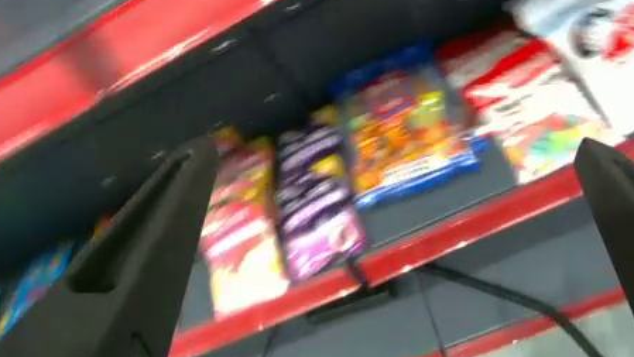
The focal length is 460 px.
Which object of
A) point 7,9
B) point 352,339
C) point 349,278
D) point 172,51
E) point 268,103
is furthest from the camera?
point 352,339

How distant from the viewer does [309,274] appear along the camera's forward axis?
24.16 inches

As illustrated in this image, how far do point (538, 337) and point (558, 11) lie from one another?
0.617 m

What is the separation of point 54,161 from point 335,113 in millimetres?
459

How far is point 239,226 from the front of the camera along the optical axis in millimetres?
675

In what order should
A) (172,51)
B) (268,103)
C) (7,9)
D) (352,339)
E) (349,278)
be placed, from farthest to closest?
1. (352,339)
2. (268,103)
3. (349,278)
4. (7,9)
5. (172,51)

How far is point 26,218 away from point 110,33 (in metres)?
0.738

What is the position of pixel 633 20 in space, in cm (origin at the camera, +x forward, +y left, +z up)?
(52.4, -38.1, 19.1)

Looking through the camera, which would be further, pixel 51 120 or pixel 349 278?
pixel 349 278

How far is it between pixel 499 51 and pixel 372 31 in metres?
0.185

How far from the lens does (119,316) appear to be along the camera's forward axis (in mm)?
80

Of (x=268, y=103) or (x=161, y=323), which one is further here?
(x=268, y=103)

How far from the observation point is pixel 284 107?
2.532ft

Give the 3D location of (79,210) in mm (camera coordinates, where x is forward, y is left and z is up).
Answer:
(903, 429, -60)

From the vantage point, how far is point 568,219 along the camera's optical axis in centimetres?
86.4

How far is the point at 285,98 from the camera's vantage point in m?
0.755

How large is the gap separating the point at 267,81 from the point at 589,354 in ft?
2.470

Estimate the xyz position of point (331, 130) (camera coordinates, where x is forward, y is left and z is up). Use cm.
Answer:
(70.1, -2.3, 7.1)

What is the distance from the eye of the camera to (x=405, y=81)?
0.655 metres

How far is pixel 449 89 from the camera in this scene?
0.629 meters

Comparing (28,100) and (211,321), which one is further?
(211,321)

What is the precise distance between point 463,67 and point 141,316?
63.0cm

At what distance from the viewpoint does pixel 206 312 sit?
2.230 feet
